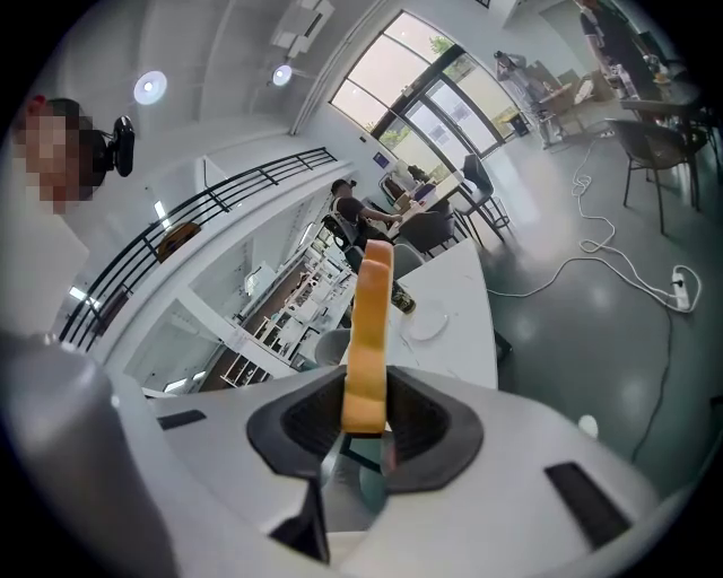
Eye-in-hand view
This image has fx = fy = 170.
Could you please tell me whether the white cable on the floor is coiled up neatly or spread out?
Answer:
Loosely spread out
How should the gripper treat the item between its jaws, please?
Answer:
Please hold it with a light, steady grip, as it may be soft and could get squashed or torn.
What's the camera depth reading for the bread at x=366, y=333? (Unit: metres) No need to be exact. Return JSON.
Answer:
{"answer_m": 0.1}
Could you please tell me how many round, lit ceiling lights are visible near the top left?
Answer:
There are two round ceiling lights there.
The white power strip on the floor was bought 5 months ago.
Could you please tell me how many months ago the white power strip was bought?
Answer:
The white power strip was bought 5 months ago.
